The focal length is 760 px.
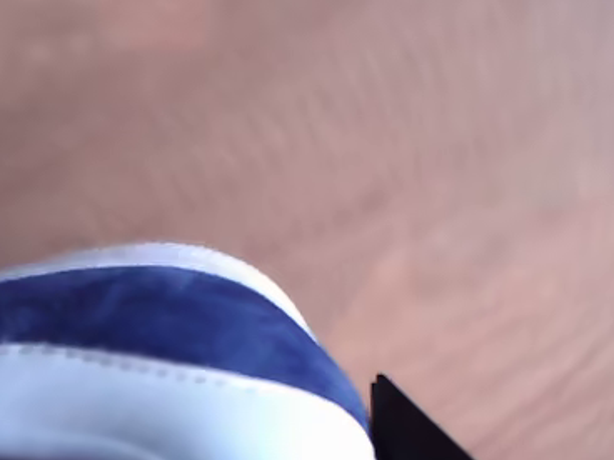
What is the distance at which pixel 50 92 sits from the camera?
0.187 m

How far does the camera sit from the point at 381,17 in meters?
0.193

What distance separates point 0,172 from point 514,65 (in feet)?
0.438

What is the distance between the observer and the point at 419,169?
20.2 centimetres

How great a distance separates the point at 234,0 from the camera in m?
0.188

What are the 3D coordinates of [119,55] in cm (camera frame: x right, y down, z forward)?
(-4.6, -4.3, 18.7)

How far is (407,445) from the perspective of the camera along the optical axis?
0.334ft

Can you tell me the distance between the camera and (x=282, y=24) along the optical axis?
190 mm

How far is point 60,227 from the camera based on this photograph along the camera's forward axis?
7.60 inches

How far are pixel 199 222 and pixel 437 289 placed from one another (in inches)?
2.66

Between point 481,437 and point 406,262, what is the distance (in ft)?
0.190

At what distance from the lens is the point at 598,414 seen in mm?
221

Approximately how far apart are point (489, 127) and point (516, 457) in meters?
0.097

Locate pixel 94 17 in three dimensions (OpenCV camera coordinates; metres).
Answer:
(-0.051, -0.051, 0.184)

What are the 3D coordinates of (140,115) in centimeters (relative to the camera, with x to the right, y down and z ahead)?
(-4.1, -2.9, 19.0)

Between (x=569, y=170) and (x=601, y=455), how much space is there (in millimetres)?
87

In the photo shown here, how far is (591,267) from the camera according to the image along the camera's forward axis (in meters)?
0.213

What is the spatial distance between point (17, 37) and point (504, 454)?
0.173 meters
